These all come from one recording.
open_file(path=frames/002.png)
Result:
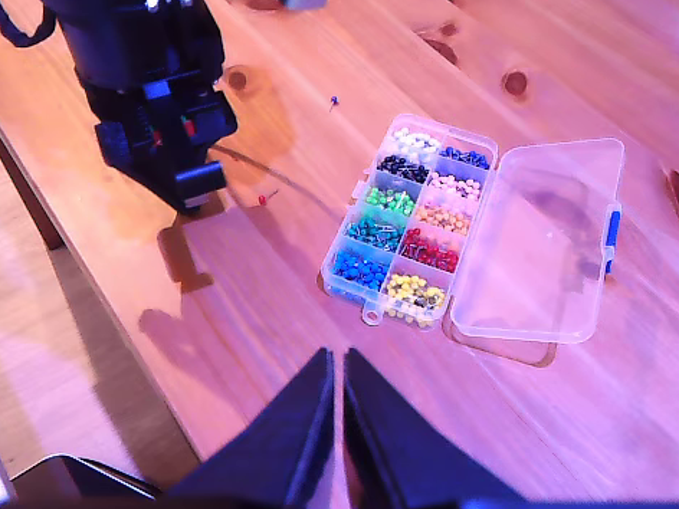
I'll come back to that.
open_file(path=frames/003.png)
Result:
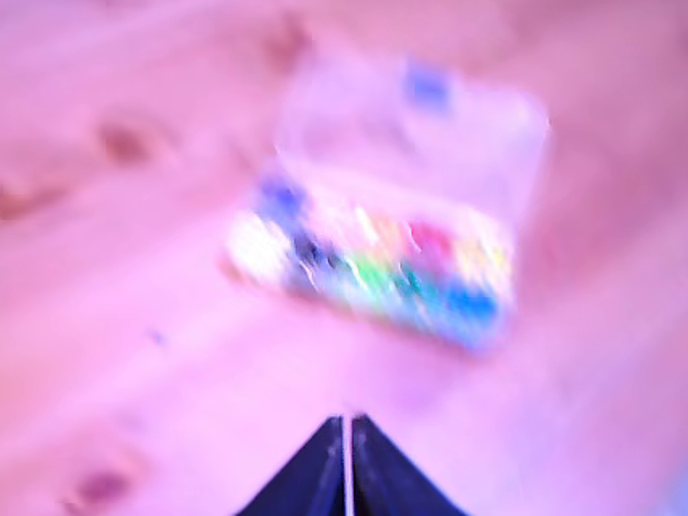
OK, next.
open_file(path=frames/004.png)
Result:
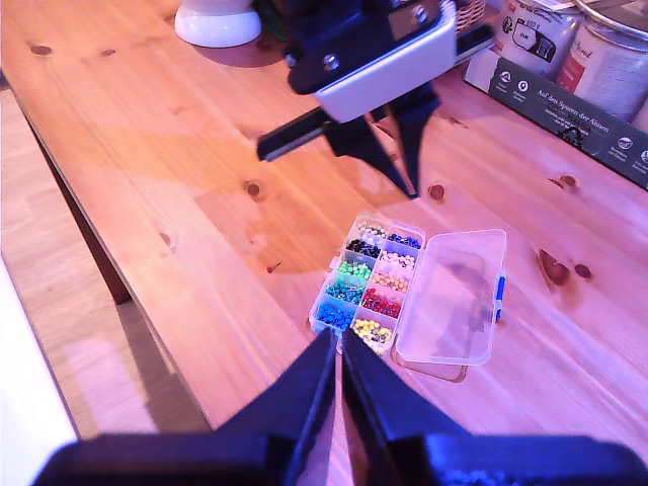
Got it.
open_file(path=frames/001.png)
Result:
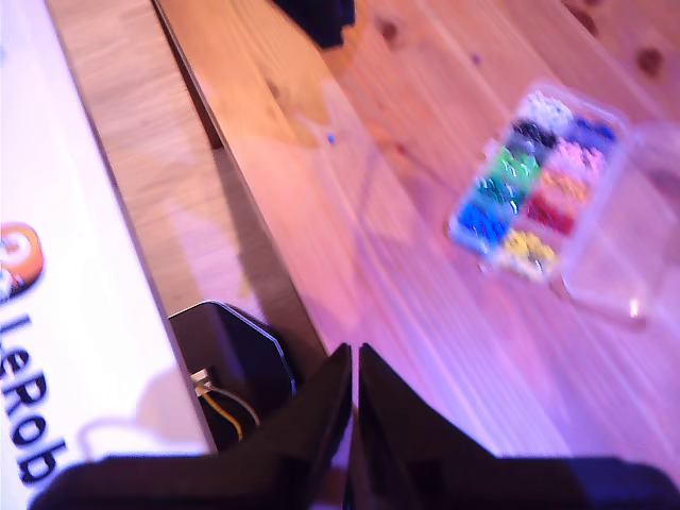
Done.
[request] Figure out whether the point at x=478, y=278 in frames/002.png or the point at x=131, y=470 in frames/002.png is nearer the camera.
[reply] The point at x=478, y=278 in frames/002.png.
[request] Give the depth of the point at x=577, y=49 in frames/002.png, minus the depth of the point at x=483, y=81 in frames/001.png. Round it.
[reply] 13 cm.
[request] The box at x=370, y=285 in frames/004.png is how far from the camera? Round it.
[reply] 37 cm.
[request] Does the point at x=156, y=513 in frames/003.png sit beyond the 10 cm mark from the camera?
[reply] Yes.
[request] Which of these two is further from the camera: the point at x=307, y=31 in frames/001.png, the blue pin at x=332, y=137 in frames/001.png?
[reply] The blue pin at x=332, y=137 in frames/001.png.
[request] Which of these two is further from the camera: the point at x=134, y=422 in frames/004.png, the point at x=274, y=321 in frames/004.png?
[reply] The point at x=134, y=422 in frames/004.png.
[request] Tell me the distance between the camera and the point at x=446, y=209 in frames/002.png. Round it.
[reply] 36 cm.
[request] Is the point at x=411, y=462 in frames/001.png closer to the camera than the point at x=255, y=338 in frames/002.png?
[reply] Yes.
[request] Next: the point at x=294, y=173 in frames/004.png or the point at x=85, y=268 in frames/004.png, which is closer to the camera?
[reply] The point at x=294, y=173 in frames/004.png.
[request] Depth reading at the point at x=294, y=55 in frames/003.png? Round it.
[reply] 44 cm.
